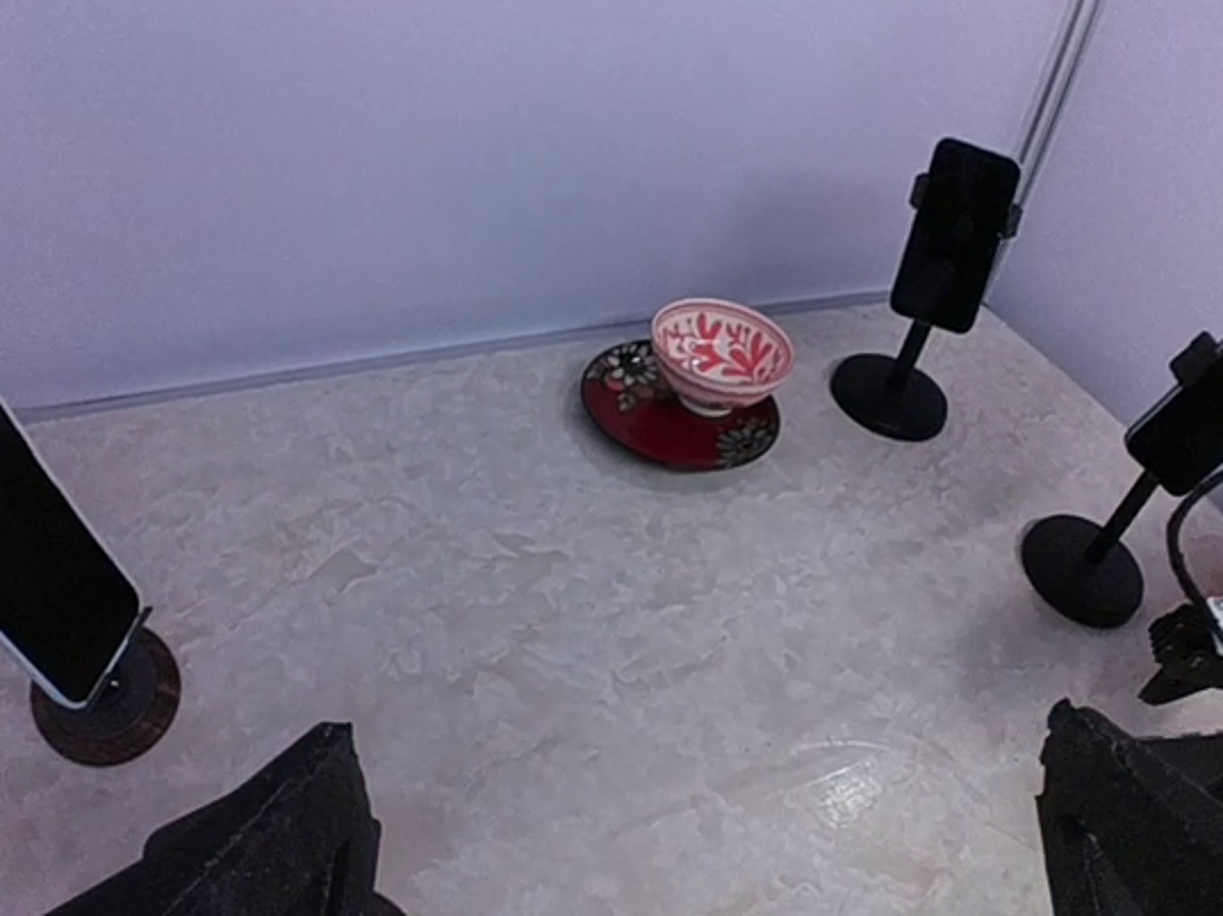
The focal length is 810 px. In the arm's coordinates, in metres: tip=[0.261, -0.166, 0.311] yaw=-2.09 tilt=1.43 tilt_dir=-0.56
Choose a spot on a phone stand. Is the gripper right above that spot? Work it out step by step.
Phone stand: at (133, 712)
Going straight down, the gripper lands: below the picture
Gap right in the picture: about -0.237 m
Gap up in the picture: about 0.123 m
Picture right, in the arm's axes = (cos(yaw), sin(yaw)) = (cos(-2.09), sin(-2.09)) = (-0.496, -0.868)
Picture up, in the arm's axes = (-sin(yaw), cos(yaw)) = (0.868, -0.496)
Move = gap right * picture right + gap up * picture up = -0.237 * (-0.496, -0.868) + 0.123 * (0.868, -0.496) = (0.224, 0.145) m
Goal = tip + move = (0.261, -0.166) + (0.224, 0.145) = (0.485, -0.021) m
Length of the move = sqrt(0.224^2 + 0.145^2) = 0.267 m
Lined up (within 0.02 m)? 0.267 >= 0.02, so no
